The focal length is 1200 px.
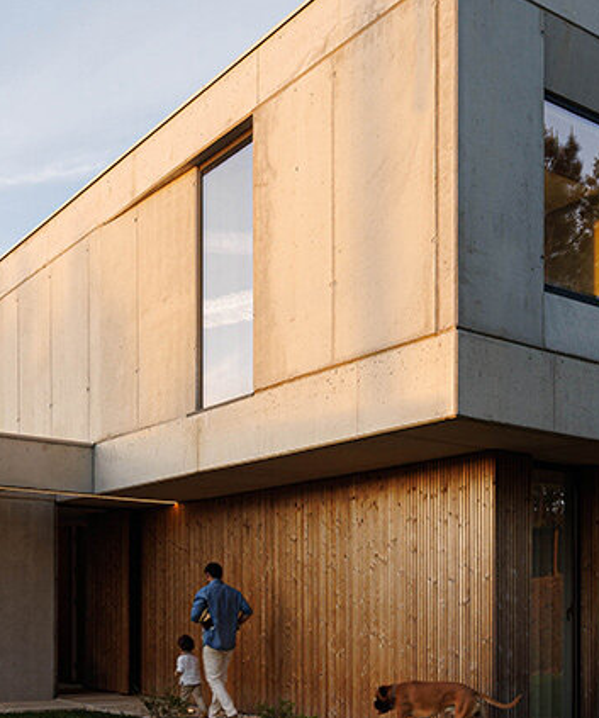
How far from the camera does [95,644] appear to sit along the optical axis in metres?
16.0

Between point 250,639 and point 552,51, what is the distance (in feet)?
22.1

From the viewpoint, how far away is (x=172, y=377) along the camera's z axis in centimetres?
1324

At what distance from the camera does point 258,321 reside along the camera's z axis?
37.5 feet

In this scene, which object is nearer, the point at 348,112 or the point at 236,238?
the point at 348,112

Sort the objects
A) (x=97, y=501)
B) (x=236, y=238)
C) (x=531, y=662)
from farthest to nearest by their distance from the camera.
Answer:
(x=97, y=501)
(x=236, y=238)
(x=531, y=662)

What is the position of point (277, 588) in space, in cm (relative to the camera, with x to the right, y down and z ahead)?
(-23, 235, 1235)

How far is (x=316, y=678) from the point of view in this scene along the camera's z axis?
11.6 meters

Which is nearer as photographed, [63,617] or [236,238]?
[236,238]

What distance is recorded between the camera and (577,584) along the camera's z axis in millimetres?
10895

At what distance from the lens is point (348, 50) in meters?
10.4

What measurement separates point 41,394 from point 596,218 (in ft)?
29.7

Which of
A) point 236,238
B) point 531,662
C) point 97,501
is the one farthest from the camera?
point 97,501

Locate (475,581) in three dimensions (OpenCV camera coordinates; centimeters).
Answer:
(144, 182, 982)

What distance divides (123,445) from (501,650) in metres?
5.75

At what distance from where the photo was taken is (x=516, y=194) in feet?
31.0

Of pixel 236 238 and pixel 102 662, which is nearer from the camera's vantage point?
pixel 236 238

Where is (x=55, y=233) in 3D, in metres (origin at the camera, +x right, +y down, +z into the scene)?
(-3.36, -1.73, 16.45)

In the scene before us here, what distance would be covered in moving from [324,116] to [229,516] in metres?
4.90

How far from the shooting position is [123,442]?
548 inches

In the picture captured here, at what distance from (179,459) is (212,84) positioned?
3.97 m

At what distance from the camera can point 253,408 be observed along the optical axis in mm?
11348

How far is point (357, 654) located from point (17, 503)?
5.22m
